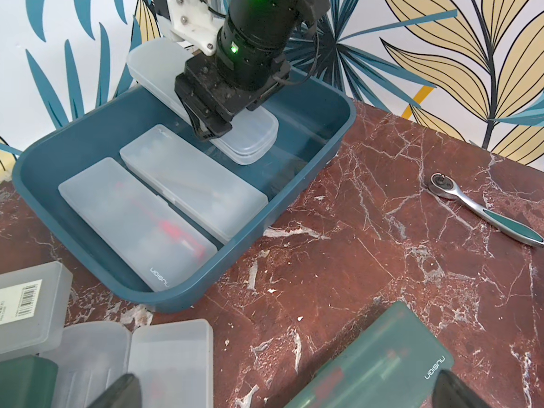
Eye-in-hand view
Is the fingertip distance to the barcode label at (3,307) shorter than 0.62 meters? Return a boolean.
True
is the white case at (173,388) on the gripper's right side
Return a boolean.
False
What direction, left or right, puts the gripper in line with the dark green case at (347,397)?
Right
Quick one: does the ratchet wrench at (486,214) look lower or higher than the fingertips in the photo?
Higher
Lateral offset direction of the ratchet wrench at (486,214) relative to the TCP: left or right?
Right
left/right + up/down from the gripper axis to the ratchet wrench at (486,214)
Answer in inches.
Right by 10.4 inches; down by 4.1 inches
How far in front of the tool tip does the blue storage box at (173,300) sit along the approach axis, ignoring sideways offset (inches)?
Approximately 5.4 inches
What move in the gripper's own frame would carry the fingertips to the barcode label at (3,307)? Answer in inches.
Left by 9.6 inches; down by 4.2 inches; forward by 5.5 inches
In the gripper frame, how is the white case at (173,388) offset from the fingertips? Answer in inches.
Left by 3.7 inches; down by 6.2 inches; forward by 4.2 inches
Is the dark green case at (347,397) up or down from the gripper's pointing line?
Down
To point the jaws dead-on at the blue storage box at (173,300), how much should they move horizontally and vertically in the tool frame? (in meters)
Left by 0.094 meters; down by 0.096 meters
